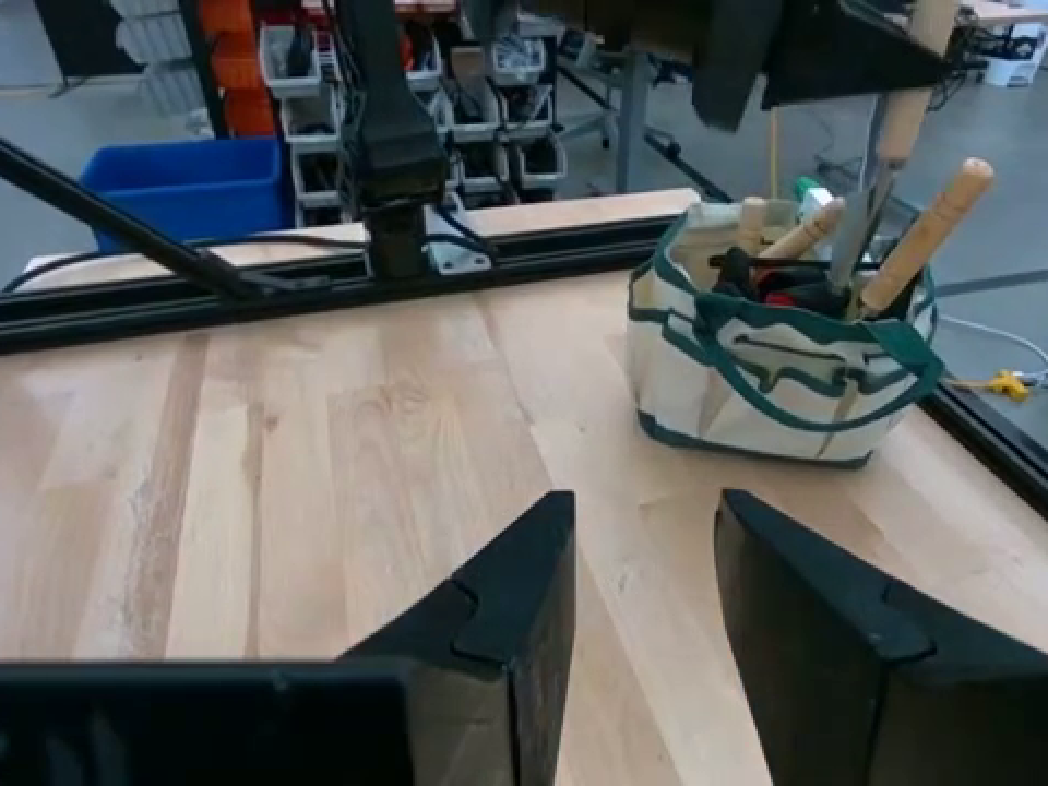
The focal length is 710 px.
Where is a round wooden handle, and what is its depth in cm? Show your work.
Pixel: (926, 236)
Endpoints: (865, 311), (986, 161)
Size in pixels = √((986 - 865)² + (311 - 161)²) = 193 px
Real size ≈ 9.5 cm
Distance from the camera = focal length × real size / size in pixels = 710 × 9.5 / 193 = 34.9 cm
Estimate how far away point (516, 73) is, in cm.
210.3
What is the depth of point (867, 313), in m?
0.399
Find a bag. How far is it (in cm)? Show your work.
Pixel: (767, 380)
Endpoints: (630, 316), (933, 353)
Size in pixels = √((933 - 630)² + (353 - 316)²) = 305 px
Real size ≈ 18.0 cm
Distance from the camera = focal length × real size / size in pixels = 710 × 18.0 / 305 = 41.9 cm
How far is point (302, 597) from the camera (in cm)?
39.9
